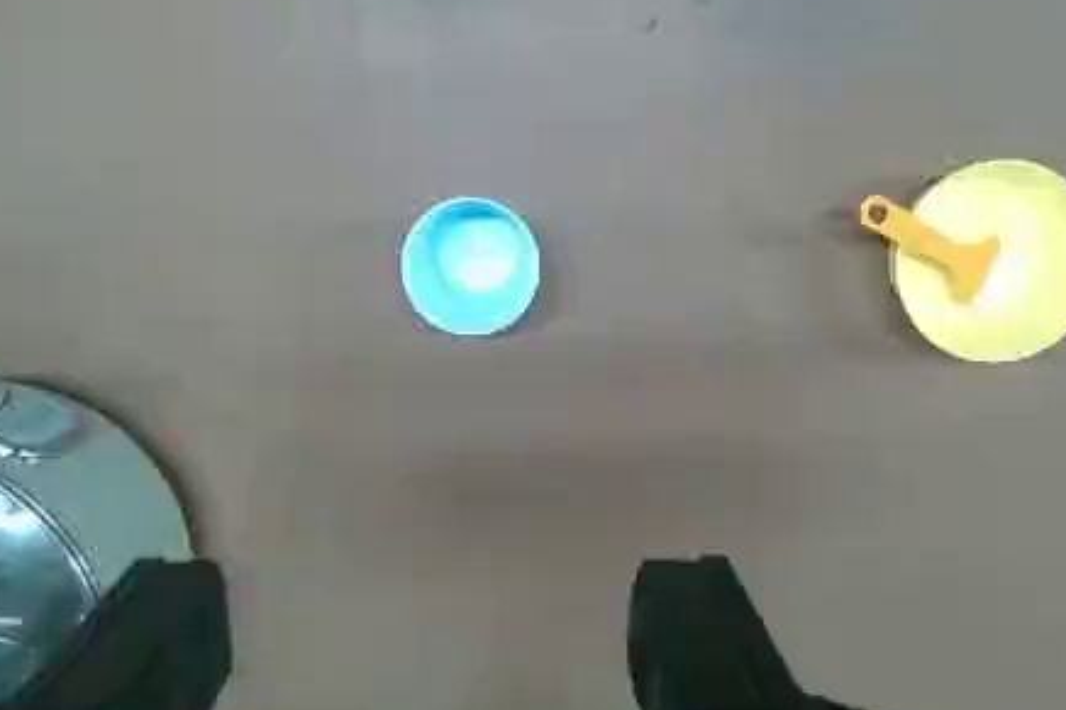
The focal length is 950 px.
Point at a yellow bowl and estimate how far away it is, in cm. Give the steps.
Pixel: (1045, 274)
Edge pixels: (954, 355), (1044, 166)
Size in the image = sqrt((1044 - 954)**2 + (355 - 166)**2) = 209 px
Actual size ~ 12.1 cm
Depth = focal length * actual size / size in the image = 950 * 12.1 / 209 = 55.0 cm
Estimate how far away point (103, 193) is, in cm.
60.5
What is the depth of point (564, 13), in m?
0.58
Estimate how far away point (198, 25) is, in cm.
58.8
